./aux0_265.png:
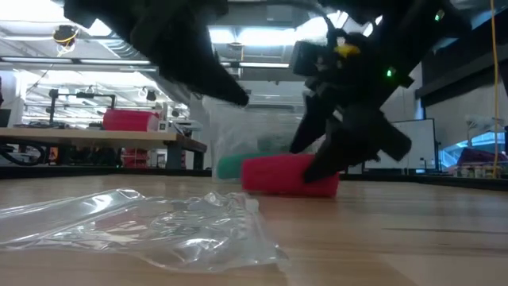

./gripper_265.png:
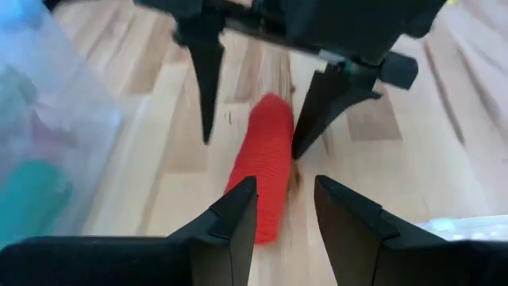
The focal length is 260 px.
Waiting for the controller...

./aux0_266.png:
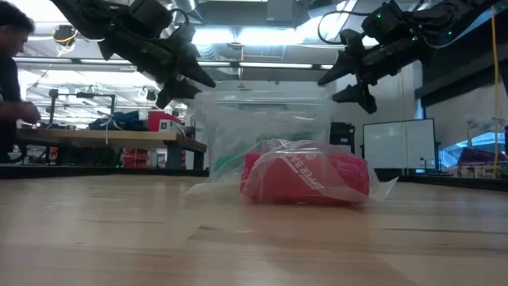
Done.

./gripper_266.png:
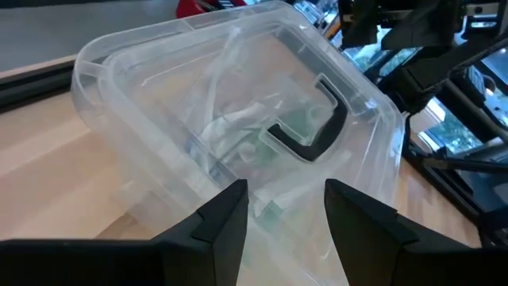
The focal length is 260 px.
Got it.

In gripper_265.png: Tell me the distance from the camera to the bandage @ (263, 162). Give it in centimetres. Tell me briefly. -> The bandage @ (263, 162) appears at a camera distance of 19.1 cm.
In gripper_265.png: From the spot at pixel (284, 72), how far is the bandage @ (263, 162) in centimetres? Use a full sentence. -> Measured in 3D, the distance from the spot at pixel (284, 72) to the bandage @ (263, 162) is 14.7 cm.
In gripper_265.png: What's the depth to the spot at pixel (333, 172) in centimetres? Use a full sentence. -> The spot at pixel (333, 172) has a depth from the camera of 22.2 cm.
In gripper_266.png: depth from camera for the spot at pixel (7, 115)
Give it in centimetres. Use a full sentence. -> The picture puts the spot at pixel (7, 115) at a depth of 24.0 cm.
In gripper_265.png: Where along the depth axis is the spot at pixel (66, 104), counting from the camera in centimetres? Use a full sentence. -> The camera sees the spot at pixel (66, 104) at a depth of 22.8 cm.
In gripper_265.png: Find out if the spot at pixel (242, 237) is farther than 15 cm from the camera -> No
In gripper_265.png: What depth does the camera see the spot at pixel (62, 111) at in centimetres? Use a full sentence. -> The estimated depth of the spot at pixel (62, 111) from the camera is 22.4 cm.
